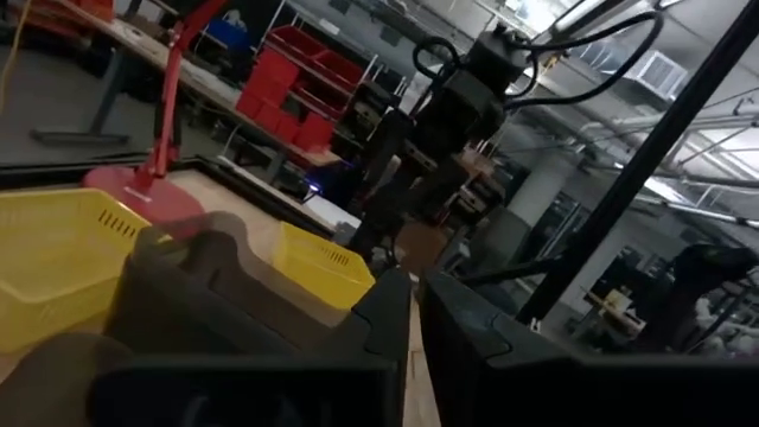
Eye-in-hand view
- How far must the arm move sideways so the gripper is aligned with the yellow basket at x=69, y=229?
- 308 millimeters to the left
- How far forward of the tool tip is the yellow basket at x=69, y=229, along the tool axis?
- 238 millimeters
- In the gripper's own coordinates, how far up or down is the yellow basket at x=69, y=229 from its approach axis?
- 78 millimeters down
